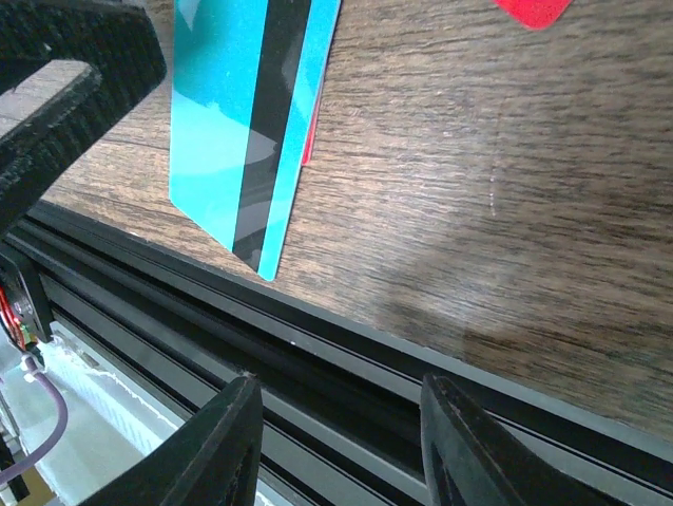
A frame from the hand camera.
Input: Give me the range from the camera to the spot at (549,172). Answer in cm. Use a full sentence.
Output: Along the camera's viewing axis, the spot at (549,172) is 7.3 cm out.
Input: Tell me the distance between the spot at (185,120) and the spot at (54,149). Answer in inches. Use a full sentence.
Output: The direct distance between the spot at (185,120) and the spot at (54,149) works out to 1.8 in.
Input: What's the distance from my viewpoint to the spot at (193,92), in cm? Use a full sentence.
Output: Looking through the camera, the spot at (193,92) is about 12.2 cm away.
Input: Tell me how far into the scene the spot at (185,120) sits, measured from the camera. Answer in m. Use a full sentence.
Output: The spot at (185,120) is at a depth of 0.129 m.
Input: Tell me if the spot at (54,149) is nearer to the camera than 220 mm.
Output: Yes
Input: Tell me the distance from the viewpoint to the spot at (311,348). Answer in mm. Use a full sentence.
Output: From the viewpoint of this photo, the spot at (311,348) is 152 mm away.
